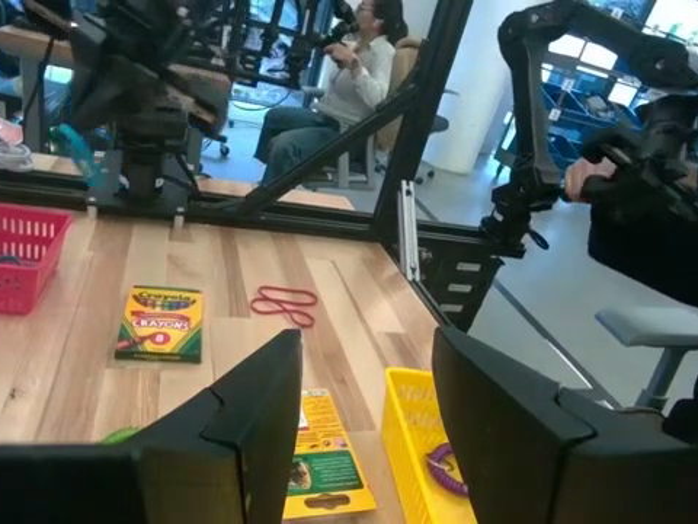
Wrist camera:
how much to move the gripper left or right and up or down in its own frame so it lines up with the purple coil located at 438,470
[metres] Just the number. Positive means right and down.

[0.073, 0.219]

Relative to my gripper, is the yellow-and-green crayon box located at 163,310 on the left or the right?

left

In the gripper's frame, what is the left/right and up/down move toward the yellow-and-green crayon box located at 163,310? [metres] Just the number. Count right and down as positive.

[-0.172, 0.139]

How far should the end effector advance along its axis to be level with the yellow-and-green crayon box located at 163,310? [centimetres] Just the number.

31.4

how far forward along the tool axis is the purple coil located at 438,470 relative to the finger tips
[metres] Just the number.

0.193

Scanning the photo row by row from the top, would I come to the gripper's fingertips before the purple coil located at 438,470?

yes

